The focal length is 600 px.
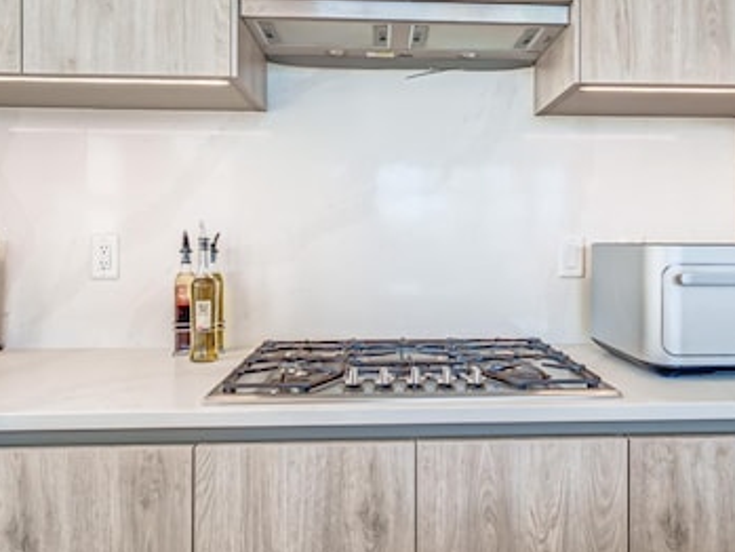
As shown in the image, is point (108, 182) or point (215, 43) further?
point (108, 182)

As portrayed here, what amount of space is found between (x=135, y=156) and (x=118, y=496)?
0.95m

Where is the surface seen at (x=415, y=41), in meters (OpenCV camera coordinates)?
(0.13, -0.60, 1.49)

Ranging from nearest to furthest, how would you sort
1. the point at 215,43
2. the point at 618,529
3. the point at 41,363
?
the point at 618,529 < the point at 215,43 < the point at 41,363

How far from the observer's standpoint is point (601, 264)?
1550mm

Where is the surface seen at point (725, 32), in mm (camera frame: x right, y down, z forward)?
(812, -551, 1271)

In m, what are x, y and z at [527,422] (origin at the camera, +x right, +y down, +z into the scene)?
(0.30, 0.27, 1.11)

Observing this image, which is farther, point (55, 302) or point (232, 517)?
point (55, 302)

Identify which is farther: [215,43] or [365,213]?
[365,213]

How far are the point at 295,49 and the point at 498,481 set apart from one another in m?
1.16

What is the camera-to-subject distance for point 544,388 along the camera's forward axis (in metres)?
1.17

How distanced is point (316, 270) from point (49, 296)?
2.42 ft

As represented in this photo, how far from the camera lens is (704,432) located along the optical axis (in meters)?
1.11

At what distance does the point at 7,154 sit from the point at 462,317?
1345mm

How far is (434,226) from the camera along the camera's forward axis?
1725mm

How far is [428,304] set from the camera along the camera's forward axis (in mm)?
1741

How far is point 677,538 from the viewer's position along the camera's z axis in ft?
3.65

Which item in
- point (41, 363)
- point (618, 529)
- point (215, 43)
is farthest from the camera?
point (41, 363)

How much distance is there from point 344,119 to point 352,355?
0.67 meters

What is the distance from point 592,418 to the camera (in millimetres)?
1103

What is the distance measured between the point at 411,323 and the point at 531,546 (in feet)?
2.45

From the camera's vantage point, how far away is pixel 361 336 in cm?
175

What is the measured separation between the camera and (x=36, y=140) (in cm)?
172
